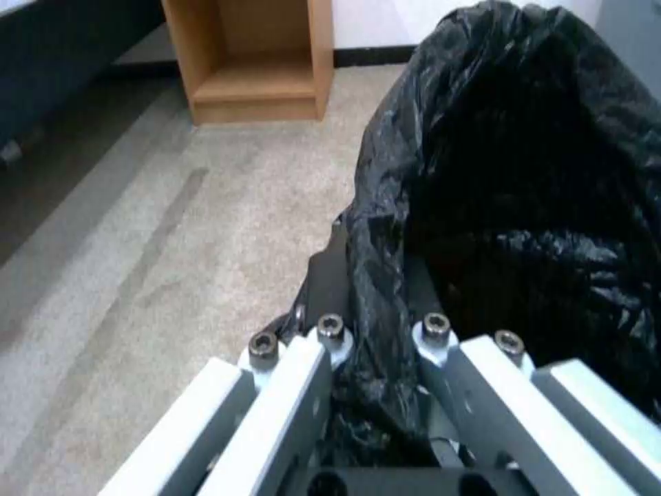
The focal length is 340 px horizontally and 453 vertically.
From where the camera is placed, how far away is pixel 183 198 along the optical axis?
2.574 feet

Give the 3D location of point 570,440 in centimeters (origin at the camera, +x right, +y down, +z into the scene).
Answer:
(4.7, 2.8, 6.4)

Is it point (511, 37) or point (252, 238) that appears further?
point (252, 238)

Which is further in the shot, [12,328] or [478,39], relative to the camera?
[12,328]

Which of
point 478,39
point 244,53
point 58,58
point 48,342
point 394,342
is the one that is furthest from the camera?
point 244,53

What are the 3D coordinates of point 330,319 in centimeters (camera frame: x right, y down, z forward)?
(0.0, 1.6, 10.2)

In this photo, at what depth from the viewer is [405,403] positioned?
9.1 cm

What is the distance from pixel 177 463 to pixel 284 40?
1244 mm

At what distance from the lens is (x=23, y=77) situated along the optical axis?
1.972 feet

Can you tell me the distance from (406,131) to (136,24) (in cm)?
103.7

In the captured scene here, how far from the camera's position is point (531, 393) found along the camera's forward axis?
74 millimetres

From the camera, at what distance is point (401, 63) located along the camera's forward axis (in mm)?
1154

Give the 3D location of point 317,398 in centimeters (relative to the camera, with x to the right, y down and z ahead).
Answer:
(-0.3, 3.0, 8.8)

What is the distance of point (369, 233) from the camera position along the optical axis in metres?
0.11

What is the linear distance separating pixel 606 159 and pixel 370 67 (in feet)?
3.60

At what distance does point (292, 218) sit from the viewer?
2.313 feet

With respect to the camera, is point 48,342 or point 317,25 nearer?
point 48,342

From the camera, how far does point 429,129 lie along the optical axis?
0.422ft

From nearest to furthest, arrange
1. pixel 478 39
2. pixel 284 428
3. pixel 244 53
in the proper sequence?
pixel 284 428, pixel 478 39, pixel 244 53

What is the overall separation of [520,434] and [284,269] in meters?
0.56

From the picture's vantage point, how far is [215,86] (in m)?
1.00

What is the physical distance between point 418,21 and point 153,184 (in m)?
0.89

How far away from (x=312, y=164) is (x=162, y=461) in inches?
30.73
